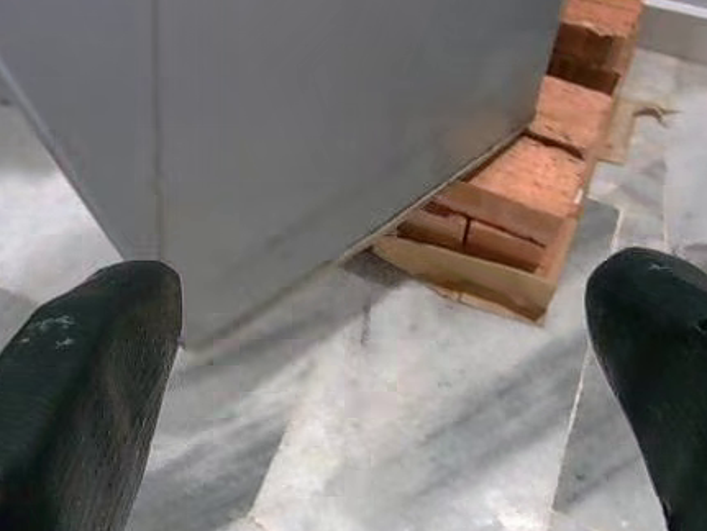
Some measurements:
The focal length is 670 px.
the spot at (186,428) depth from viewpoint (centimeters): 79.4
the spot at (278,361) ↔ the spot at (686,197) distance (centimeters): 56.6
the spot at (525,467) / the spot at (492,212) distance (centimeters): 28.8
